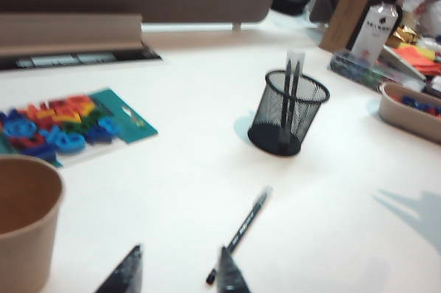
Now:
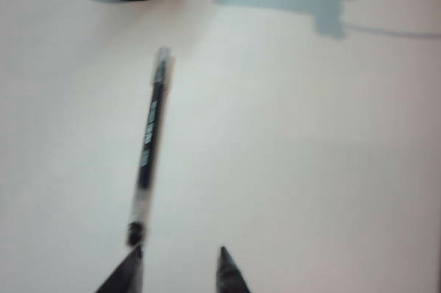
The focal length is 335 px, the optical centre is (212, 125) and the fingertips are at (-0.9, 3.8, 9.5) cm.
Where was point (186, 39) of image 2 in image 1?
[283, 189]
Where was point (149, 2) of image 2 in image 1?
[271, 156]
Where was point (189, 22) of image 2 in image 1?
[289, 180]
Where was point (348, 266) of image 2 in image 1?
out of view
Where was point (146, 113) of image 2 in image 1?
[245, 217]
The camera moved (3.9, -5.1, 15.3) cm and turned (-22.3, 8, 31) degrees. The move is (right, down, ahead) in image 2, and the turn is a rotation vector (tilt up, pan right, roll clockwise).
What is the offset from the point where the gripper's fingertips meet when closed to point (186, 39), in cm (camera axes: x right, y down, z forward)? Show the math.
Match in image 1: (283, 189)
Lens distortion: small
With the camera's turn undone = (283, 189) rotated by (22.3, -8, -31) degrees = (226, 30)
Disparity in x = 226 − 186 = 40 px
Pixels from centre = 226 − 212 = 14 px
Depth = (focal length × move right − pixels from centre × move ahead) ÷ disparity = (335 × 3.9 − 14 × 15.3) ÷ 40 = (1306.5 − 214.2) ÷ 40 = 1092.3 ÷ 40 = 27.3 cm
Right of the camera = (x − centre x) × depth ÷ focal length = (186 − 212) × 27.3 ÷ 335 = -2.1 cm
Down from the camera = (y − centre y) × depth ÷ focal length = (39 − 125) × 27.3 ÷ 335 = -7.0 cm
From the fingertips = (right, down, depth) − fingertips = (-2.1, -7.0, 27.3) − (-0.9, 3.8, 9.5) = (-1.2, -10.8, 17.8) cm
Between the fingers? no
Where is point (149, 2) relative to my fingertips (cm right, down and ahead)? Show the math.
Match in image 1: (271, 156)
Lens distortion: small
With the camera's turn undone = (271, 156) rotated by (22.3, -8, -31) degrees = (199, 5)
Disparity in x = 199 − 149 = 50 px
Pixels from centre = 199 − 212 = -13 px
Depth = (focal length × move right − pixels from centre × move ahead) ÷ disparity = (335 × 3.9 − (-13) × 15.3) ÷ 50 = (1306.5 − (-198.9)) ÷ 50 = 1505.4 ÷ 50 = 30.1 cm
Right of the camera = (x − centre x) × depth ÷ focal length = (149 − 212) × 30.1 ÷ 335 = -5.7 cm
Down from the camera = (y − centre y) × depth ÷ focal length = (2 − 125) × 30.1 ÷ 335 = -11.1 cm
From the fingertips = (right, down, depth) − fingertips = (-5.7, -11.1, 30.1) − (-0.9, 3.8, 9.5) = (-4.8, -14.9, 20.6) cm
Between the fingers? no
